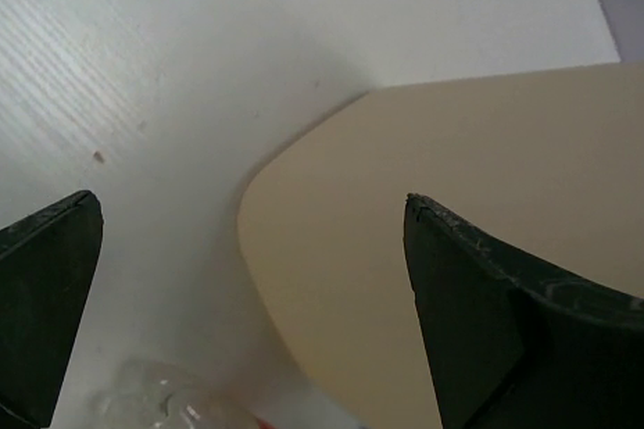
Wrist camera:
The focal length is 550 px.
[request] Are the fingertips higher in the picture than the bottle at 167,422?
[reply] yes
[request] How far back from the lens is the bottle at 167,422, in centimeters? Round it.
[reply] approx. 26 cm
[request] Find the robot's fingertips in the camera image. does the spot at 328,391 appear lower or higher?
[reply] lower
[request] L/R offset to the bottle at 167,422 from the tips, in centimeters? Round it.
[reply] left 4 cm
